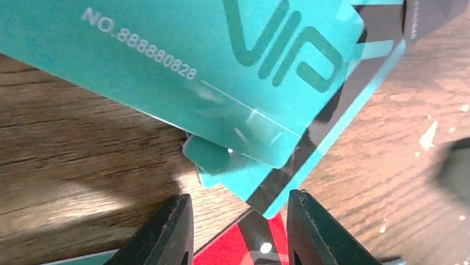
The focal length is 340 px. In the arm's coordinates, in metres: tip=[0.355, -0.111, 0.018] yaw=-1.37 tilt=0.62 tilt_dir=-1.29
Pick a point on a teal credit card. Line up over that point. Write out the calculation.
Teal credit card: at (185, 7)
Spot straight below the gripper: (220, 193)
Gap right in the picture ~ -0.010 m
Gap up in the picture ~ 0.057 m
Picture right, in the arm's axes = (cos(yaw), sin(yaw)) = (cos(-1.37), sin(-1.37)) = (0.199, -0.980)
Picture up, in the arm's axes = (-sin(yaw), cos(yaw)) = (0.980, 0.199)
Move = gap right * picture right + gap up * picture up = -0.010 * (0.199, -0.980) + 0.057 * (0.980, 0.199) = (0.054, 0.021) m
Goal = tip + move = (0.355, -0.111) + (0.054, 0.021) = (0.409, -0.090) m
Distance to move = sqrt(0.054**2 + 0.021**2) = 0.058 m
Lined up before the move (within 0.02 m)? 0.058 >= 0.02, so no
